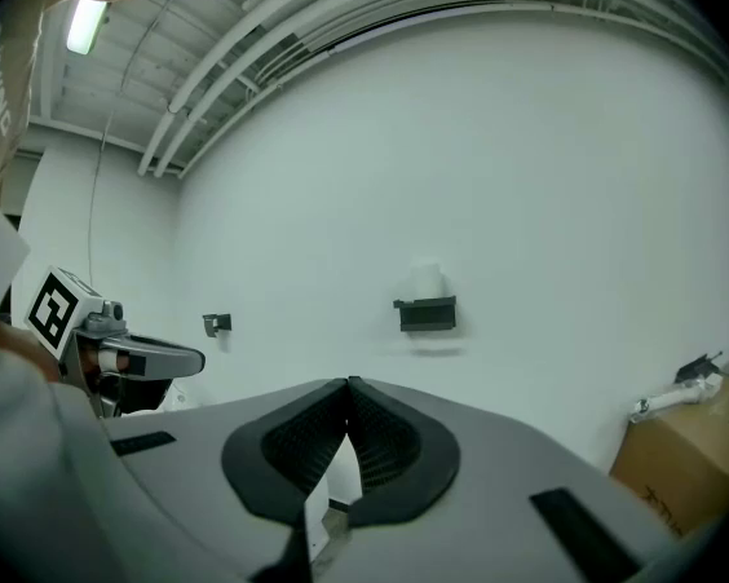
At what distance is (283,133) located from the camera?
824 mm

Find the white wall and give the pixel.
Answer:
[542, 171]

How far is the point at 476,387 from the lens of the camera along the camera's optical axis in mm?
528

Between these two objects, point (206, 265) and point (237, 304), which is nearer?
point (237, 304)

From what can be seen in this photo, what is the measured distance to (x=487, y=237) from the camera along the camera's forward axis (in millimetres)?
515

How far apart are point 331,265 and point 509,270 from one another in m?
0.580

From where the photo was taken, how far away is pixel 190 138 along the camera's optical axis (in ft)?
3.833

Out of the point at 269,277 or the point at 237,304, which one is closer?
the point at 269,277

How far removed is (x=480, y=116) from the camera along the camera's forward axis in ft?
1.598

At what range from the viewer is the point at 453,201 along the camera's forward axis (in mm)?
547

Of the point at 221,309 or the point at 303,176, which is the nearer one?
the point at 303,176

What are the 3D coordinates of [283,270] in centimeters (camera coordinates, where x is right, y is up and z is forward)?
(-34.8, 8.7, 79.7)

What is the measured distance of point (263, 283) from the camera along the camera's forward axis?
84.9cm

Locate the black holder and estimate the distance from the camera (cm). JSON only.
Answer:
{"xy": [425, 316], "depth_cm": 58.6}

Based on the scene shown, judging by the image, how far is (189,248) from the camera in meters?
1.226

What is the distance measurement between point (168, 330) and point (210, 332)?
1020 millimetres

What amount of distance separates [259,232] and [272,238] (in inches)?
4.54

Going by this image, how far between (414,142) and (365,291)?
562 mm

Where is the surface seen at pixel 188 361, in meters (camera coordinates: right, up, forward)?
(-0.173, -0.073, 0.146)
